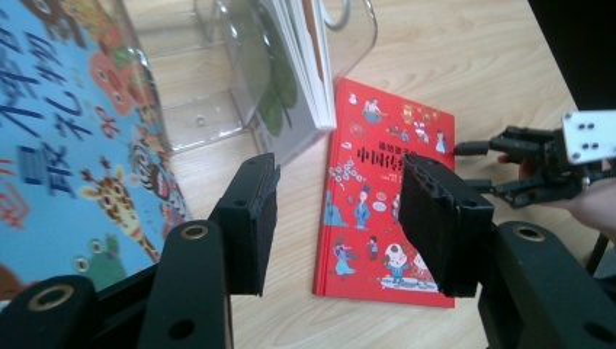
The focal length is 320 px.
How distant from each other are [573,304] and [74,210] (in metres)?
0.18

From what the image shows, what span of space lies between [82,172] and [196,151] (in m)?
0.15

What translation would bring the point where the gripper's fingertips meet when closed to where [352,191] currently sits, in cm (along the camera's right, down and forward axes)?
(3.9, 1.1, 23.2)

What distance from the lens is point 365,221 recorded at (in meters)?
0.34

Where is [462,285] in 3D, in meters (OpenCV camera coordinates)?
(0.039, 0.028, 0.078)

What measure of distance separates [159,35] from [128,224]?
22.1 centimetres

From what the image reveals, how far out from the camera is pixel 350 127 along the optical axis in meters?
0.36

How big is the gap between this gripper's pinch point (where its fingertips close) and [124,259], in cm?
12.7

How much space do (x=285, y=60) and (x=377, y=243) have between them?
0.717 feet

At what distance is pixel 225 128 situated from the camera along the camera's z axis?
1.055ft

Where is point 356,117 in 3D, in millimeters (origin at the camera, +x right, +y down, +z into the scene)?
(57, -67, 369)

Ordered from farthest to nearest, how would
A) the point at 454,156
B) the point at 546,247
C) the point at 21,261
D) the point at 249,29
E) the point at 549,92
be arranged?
the point at 549,92
the point at 454,156
the point at 249,29
the point at 21,261
the point at 546,247

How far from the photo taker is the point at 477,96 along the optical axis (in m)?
0.47

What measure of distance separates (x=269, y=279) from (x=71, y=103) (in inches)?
8.45

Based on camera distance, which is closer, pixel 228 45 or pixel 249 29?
pixel 249 29

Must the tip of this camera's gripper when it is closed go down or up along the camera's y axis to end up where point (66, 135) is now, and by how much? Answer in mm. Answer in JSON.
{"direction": "up", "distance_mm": 27}

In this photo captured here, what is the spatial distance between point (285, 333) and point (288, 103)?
0.21 meters

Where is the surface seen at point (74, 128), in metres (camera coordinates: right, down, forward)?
(-0.128, -0.025, 0.172)

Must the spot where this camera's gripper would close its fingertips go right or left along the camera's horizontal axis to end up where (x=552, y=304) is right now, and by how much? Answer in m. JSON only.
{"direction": "right", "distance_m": 0.029}

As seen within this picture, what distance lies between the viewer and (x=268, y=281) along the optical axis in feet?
1.00

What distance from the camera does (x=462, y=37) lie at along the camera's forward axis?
19.17 inches

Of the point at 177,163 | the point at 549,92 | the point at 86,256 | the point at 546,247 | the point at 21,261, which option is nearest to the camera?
the point at 546,247

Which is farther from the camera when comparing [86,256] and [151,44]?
[151,44]

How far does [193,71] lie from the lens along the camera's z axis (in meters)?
0.32

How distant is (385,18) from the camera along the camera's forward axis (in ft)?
1.43

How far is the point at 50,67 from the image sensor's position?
0.563ft

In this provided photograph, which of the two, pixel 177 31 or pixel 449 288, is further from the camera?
pixel 177 31
